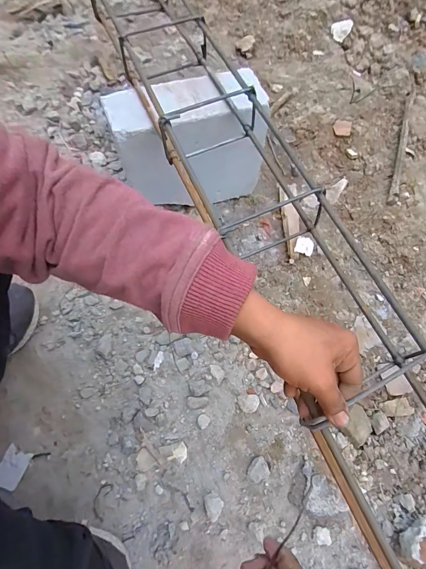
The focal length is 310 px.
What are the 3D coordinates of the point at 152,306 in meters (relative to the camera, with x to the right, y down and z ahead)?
(-0.048, 0.021, 0.258)

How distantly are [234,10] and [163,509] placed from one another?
1378 millimetres

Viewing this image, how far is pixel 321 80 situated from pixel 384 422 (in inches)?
35.69

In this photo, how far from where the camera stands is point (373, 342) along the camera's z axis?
21.43 inches

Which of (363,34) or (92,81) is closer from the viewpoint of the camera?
(92,81)

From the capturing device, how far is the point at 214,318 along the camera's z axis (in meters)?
0.240

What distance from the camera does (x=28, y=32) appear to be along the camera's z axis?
1.077 m

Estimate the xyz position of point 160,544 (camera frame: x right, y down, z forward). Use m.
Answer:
(-0.076, 0.376, 0.410)

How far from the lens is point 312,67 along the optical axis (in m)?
0.948

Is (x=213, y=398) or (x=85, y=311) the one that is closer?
(x=213, y=398)

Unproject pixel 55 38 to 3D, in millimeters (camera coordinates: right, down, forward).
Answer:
(-452, -703, 1058)

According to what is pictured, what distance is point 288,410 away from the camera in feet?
1.655

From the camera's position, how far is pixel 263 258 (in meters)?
0.638

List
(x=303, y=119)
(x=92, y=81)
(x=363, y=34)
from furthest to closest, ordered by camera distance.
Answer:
1. (x=363, y=34)
2. (x=92, y=81)
3. (x=303, y=119)

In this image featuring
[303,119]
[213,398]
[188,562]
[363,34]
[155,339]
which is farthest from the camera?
[363,34]

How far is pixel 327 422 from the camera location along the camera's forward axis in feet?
0.823

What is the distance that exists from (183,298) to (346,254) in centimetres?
50.2

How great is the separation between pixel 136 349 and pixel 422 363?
52.2cm

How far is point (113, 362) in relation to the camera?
0.560m

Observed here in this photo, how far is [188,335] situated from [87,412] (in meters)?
0.213

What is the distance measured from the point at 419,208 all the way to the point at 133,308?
0.646 metres

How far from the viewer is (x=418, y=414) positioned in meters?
0.472

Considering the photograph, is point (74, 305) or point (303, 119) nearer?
point (74, 305)
